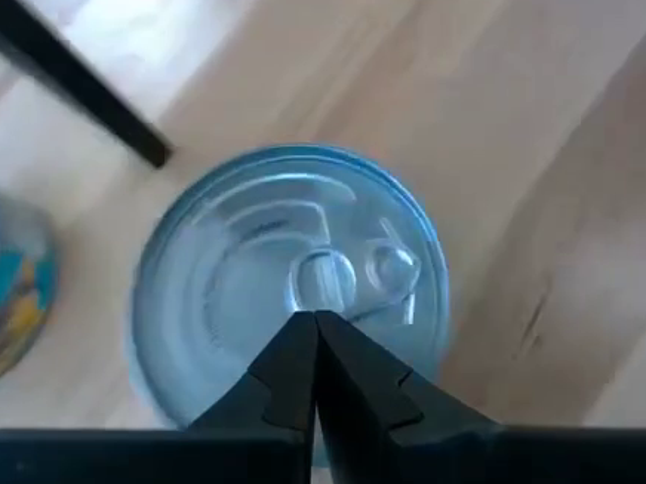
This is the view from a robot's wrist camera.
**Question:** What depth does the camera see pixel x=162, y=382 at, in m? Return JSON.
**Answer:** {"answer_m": 0.131}

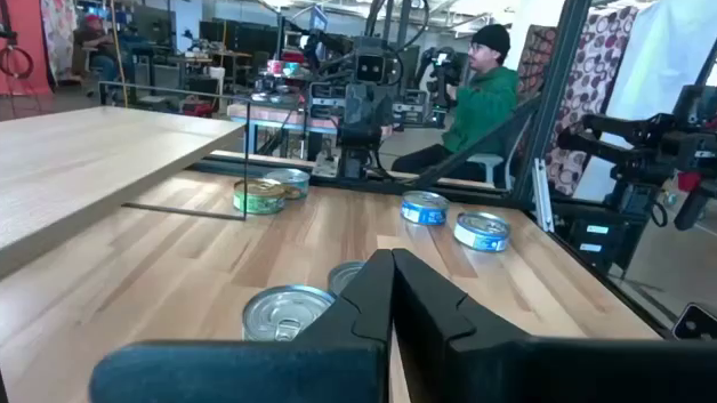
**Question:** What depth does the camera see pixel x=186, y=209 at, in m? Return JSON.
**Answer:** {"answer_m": 0.575}

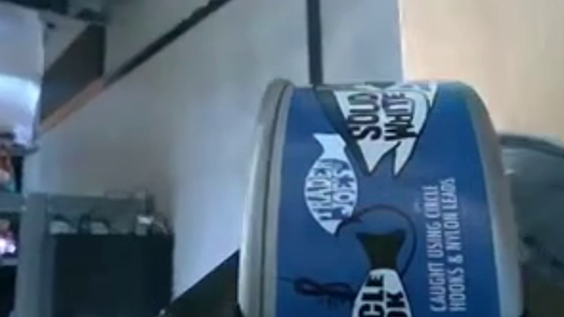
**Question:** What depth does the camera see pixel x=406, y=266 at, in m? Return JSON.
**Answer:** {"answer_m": 0.076}

